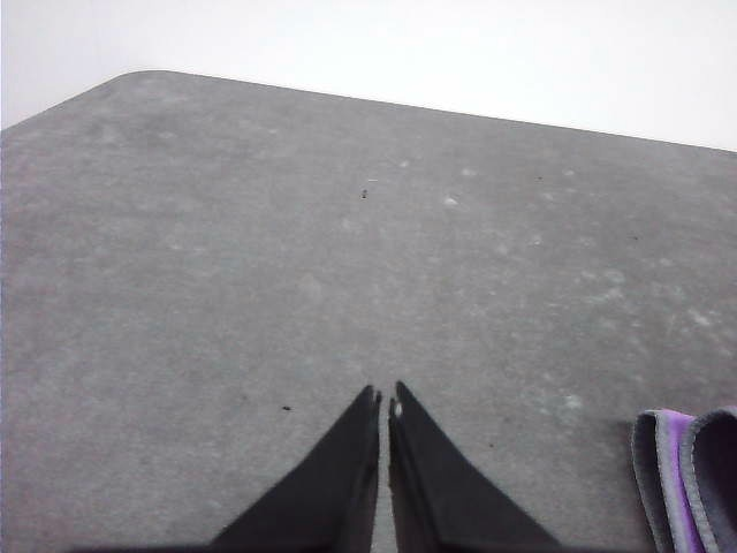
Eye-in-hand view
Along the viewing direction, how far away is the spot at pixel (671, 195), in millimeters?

549 mm

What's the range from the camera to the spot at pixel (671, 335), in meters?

0.348 m

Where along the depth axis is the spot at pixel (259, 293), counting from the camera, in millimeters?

334 mm

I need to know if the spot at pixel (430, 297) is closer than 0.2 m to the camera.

no

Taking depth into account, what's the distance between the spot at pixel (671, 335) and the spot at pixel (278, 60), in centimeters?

57.0 cm

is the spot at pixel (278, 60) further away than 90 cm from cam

no

